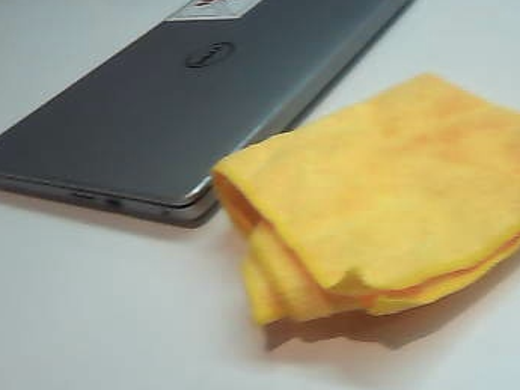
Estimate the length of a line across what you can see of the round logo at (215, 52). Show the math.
True size ≈ 4.0 cm
Edges: (186, 65), (233, 45)
Apparent size = √((233 - 186)² + (65 - 45)²) = 51 px
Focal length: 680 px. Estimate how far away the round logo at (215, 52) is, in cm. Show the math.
Depth = focal length × true size / apparent size = 680 × 4.0 / 51 = 53.3 cm
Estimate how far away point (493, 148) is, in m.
0.336
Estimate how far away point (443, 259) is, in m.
0.277
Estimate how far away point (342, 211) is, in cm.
31.1
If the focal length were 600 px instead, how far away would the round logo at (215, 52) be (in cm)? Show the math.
Depth = focal length × true size / apparent size = 600 × 4.0 / 51 = 47.1 cm
